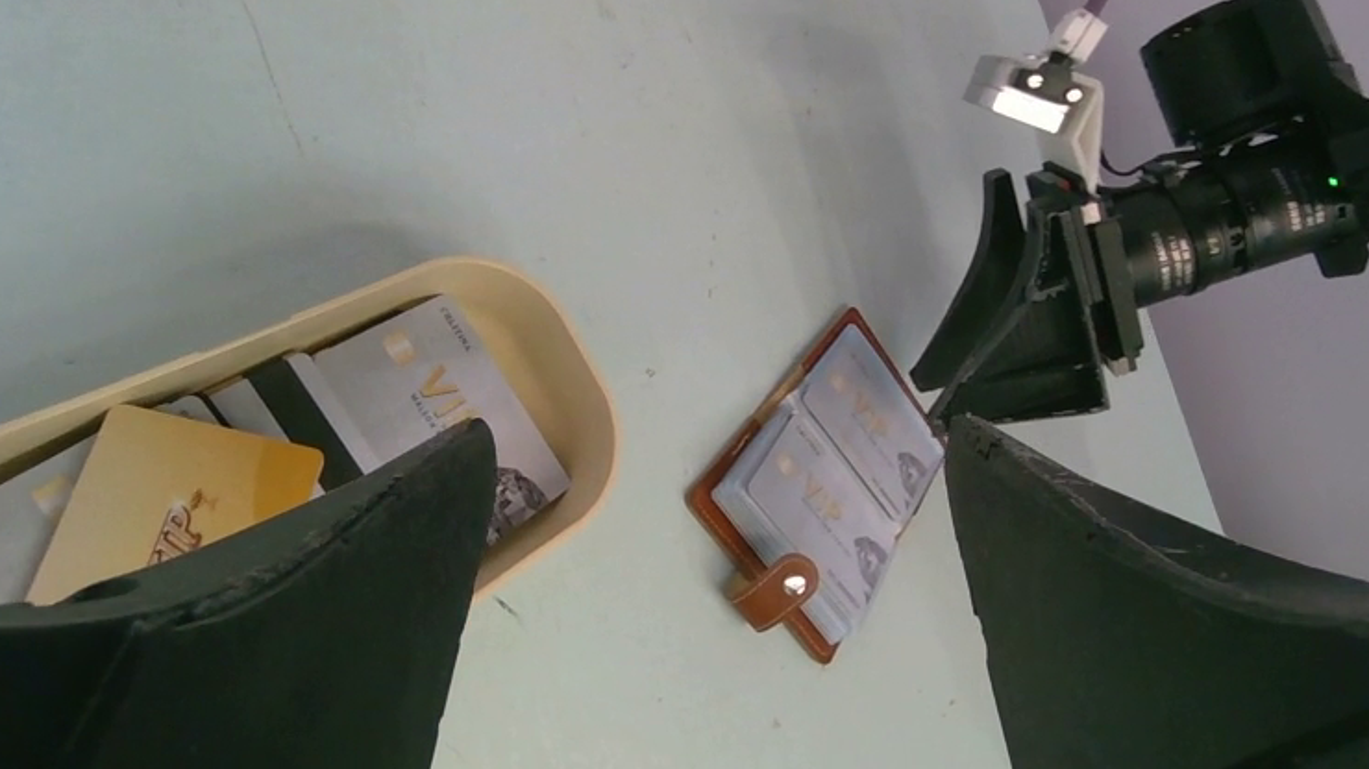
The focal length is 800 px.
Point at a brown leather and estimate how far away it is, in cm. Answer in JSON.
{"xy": [764, 598], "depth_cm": 33.2}
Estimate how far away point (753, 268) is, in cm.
41.4
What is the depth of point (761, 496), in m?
0.351
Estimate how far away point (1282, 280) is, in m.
0.663
